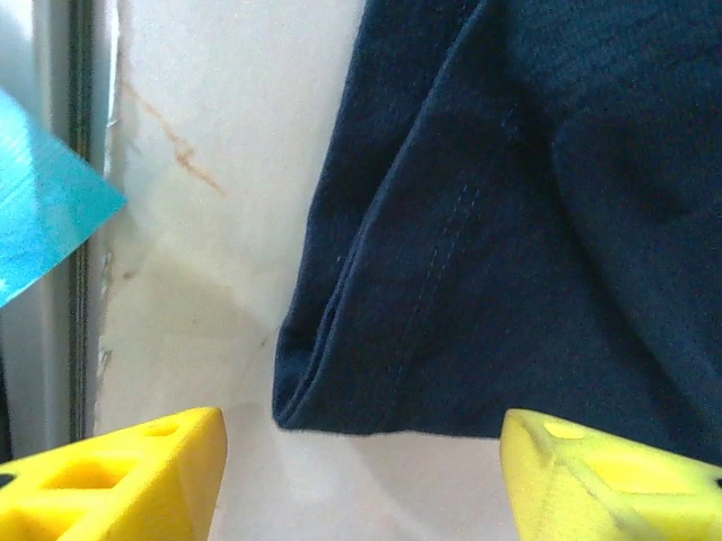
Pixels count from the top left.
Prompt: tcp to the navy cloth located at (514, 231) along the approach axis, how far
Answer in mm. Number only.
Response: 25

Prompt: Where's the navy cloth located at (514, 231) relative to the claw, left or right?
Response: right

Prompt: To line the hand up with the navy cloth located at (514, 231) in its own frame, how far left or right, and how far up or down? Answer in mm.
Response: right by 34, up by 35

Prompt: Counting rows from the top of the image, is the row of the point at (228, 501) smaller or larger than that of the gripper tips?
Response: larger

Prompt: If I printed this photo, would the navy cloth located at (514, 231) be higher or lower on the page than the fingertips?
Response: higher

